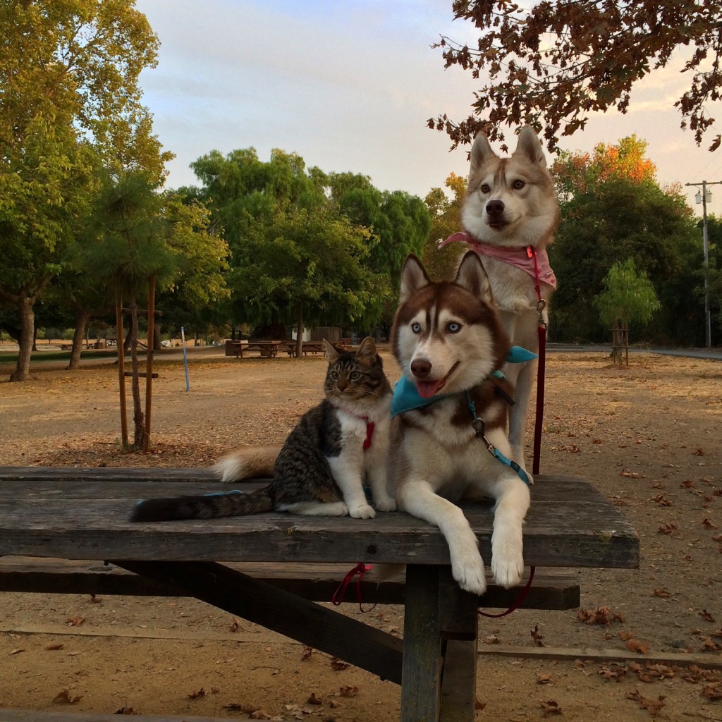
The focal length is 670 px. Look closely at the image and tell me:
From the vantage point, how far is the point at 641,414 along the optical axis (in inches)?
547

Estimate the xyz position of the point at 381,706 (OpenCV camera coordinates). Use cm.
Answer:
(12, 192, 370)

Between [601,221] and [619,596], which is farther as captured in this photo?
[601,221]

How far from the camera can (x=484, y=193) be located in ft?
11.0

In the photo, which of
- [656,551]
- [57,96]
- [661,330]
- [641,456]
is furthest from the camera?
[661,330]

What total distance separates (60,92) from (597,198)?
27.8 m

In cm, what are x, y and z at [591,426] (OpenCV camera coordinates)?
(432, 124, 1252)

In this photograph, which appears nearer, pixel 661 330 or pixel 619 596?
pixel 619 596

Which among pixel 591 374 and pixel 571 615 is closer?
pixel 571 615

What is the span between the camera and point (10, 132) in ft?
69.8

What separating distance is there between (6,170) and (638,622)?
20642 millimetres

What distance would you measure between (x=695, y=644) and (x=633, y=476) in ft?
15.2

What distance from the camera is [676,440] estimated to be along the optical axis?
437 inches

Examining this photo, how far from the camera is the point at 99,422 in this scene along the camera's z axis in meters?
13.4

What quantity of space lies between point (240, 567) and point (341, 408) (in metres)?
1.69

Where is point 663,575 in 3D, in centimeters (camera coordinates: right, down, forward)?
(243, 172, 534)

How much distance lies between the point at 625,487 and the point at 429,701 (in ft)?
20.8

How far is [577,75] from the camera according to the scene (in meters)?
6.43

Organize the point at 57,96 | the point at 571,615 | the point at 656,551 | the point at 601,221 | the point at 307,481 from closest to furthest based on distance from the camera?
1. the point at 307,481
2. the point at 571,615
3. the point at 656,551
4. the point at 57,96
5. the point at 601,221

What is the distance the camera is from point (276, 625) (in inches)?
130

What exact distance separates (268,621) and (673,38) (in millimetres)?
5891

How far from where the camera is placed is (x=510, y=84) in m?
6.36

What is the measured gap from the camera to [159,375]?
25.9m
